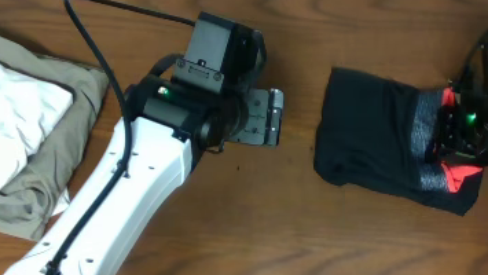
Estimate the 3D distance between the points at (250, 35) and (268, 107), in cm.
11.0
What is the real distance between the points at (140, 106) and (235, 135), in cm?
19.7
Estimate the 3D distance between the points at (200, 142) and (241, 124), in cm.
14.4
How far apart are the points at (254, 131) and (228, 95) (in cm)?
6.8
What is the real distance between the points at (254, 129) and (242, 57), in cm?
11.5
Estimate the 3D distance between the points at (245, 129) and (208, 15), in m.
0.166
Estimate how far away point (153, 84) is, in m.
0.554
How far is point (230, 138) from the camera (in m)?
0.723
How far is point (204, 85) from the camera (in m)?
0.594
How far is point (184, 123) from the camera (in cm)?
53.0
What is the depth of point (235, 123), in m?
0.678
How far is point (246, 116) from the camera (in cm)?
70.8
